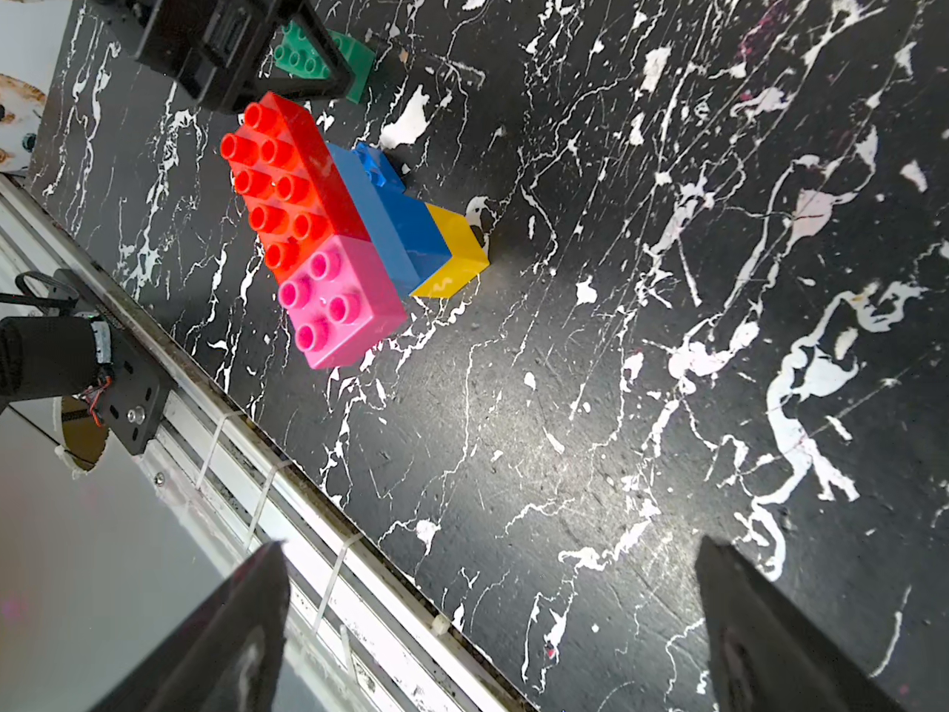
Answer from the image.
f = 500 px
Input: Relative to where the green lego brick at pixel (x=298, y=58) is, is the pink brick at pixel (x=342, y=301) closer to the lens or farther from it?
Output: closer
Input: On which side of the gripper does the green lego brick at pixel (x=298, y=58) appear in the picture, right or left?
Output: left
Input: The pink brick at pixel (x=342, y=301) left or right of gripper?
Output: left
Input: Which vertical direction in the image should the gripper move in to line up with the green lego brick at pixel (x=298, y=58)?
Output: up
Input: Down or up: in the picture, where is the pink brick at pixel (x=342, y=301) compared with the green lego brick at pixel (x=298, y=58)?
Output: down
